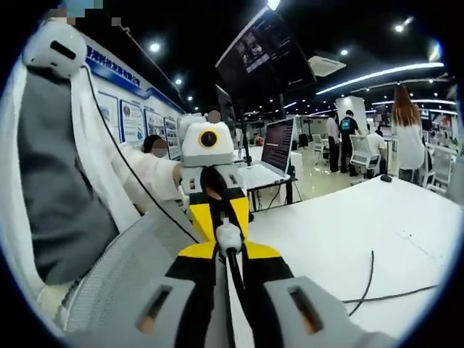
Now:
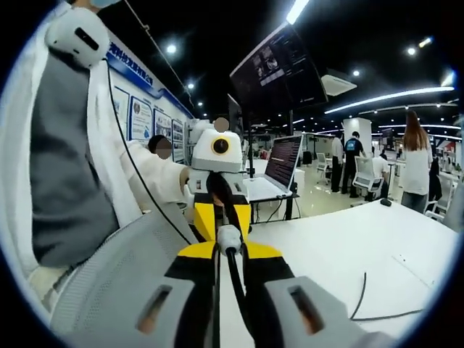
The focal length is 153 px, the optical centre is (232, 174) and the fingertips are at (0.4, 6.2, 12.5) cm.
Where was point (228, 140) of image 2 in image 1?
[216, 131]
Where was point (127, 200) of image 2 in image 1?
[124, 204]
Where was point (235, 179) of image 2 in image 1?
[230, 170]
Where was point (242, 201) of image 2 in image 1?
[238, 195]
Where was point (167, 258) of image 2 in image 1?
[170, 256]
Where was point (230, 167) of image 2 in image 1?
[222, 159]
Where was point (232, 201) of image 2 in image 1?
[227, 196]
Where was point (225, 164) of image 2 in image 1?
[216, 156]
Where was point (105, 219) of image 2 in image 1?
[103, 227]
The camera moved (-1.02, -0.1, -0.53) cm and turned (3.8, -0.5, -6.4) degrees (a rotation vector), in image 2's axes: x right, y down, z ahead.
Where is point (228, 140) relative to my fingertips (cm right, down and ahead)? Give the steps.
Match in image 1: (216, 131)
Lens distortion: small
With the camera's turn undone = (216, 131) rotated by (-3.8, 0.5, 6.4) degrees = (222, 140)
Disparity in x = 222 - 228 = -6 px, too small to triangulate
Depth ≈ 22.5 cm
Right of the camera ≈ -0.5 cm
Down from the camera ≈ -5.2 cm
Offset = (right, down, depth) - fingertips = (-0.5, -5.2, 22.5) - (0.4, 6.2, 12.5) = (-0.9, -11.4, 10.0) cm
Would closing now pinch that exact spot? no
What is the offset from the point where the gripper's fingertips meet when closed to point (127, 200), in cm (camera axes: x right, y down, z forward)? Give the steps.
Match in image 1: (124, 204)
Lens distortion: too large to triangulate
Depth ≈ 25.0 cm
Right of the camera ≈ -20.7 cm
Down from the camera ≈ 5.1 cm
Offset = (right, down, depth) - fingertips = (-20.7, 5.1, 25.0) - (0.4, 6.2, 12.5) = (-21.1, -1.1, 12.5) cm
Would closing now pinch that exact spot? no
